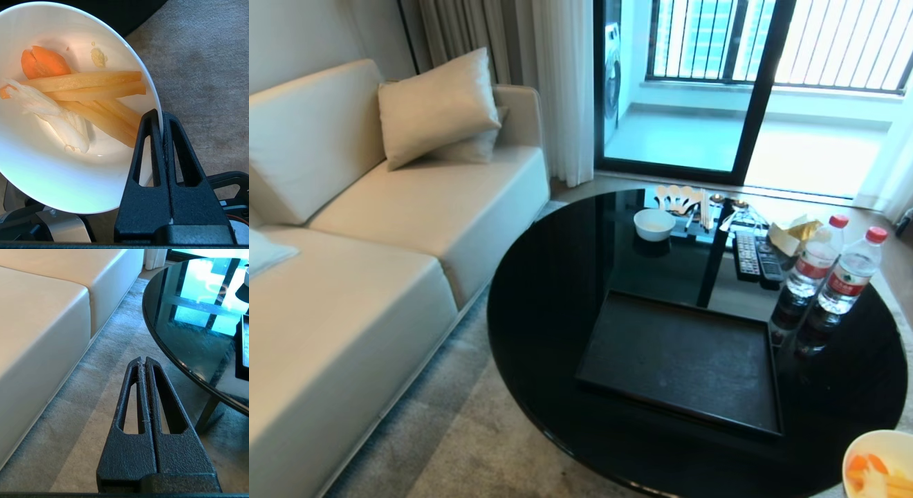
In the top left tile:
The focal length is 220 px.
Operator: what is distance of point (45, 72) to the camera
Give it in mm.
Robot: 146 mm
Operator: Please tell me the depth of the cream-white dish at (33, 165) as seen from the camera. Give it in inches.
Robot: 6.2 in
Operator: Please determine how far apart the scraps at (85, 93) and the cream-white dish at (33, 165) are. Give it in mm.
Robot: 64 mm
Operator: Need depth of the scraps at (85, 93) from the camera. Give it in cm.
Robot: 14.2 cm
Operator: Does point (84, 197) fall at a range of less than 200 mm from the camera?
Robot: yes
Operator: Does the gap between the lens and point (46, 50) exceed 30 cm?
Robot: no
